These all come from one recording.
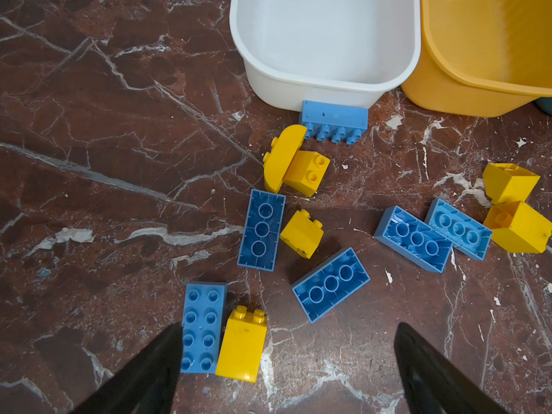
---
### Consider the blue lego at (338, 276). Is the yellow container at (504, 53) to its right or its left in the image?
Right

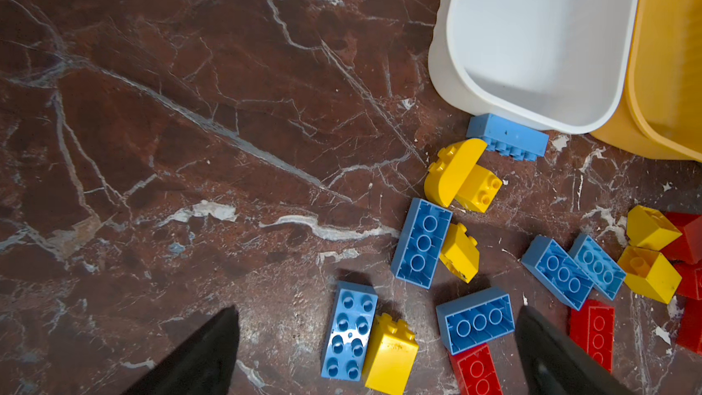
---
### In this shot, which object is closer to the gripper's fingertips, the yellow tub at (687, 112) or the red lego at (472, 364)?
The red lego

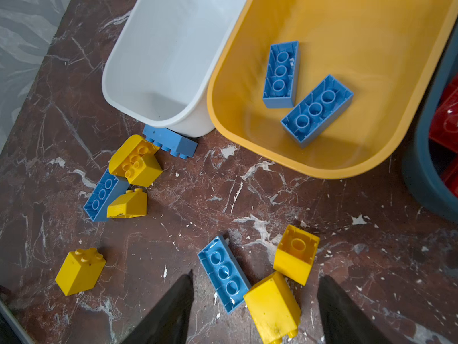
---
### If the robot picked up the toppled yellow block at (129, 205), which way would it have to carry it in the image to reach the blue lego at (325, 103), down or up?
Up

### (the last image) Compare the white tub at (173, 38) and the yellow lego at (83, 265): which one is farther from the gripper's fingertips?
The white tub

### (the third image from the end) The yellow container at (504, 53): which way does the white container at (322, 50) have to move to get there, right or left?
Right

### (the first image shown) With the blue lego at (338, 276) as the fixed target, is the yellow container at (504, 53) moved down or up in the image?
Down

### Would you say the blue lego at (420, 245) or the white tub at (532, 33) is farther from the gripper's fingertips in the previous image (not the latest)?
The white tub

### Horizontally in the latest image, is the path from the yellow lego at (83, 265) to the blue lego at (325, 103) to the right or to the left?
Right

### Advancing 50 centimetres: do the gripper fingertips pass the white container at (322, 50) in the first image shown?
Yes

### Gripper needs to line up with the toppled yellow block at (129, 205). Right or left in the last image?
Left

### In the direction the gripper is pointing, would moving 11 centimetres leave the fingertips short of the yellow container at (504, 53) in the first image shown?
Yes

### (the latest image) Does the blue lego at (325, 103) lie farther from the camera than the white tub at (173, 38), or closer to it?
Closer

